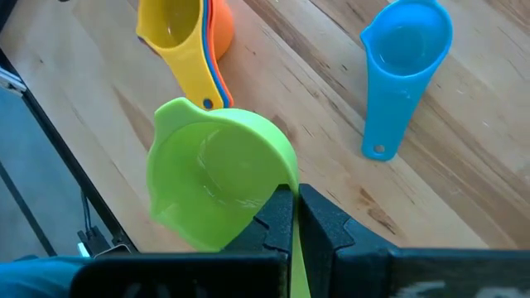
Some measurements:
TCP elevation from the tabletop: 16.3 cm
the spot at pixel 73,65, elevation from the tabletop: 0.0 cm
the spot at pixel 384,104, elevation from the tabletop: 2.3 cm
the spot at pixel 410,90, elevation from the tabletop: 2.7 cm
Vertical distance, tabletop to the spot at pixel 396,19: 2.5 cm
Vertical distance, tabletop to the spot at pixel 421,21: 2.7 cm
